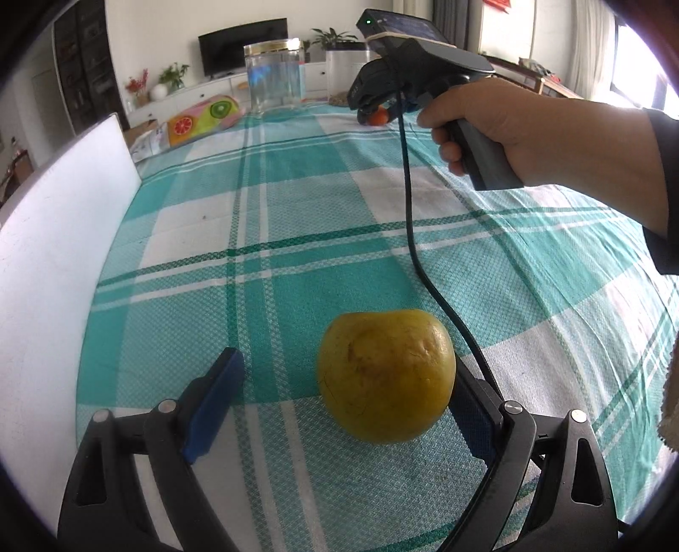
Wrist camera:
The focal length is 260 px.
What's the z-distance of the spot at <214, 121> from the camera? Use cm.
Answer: 29.5 centimeters.
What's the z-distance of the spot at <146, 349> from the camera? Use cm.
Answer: 11.6 centimeters.
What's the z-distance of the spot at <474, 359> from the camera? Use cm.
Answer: 11.2 centimeters.
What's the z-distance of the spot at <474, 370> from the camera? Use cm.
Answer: 10.8 centimeters.
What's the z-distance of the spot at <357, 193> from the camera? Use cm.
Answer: 19.4 centimeters.
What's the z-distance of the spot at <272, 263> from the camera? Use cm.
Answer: 15.2 centimeters.
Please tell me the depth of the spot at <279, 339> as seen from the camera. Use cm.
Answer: 12.3 centimeters.
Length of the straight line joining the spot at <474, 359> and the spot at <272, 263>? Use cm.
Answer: 12.3 centimeters.
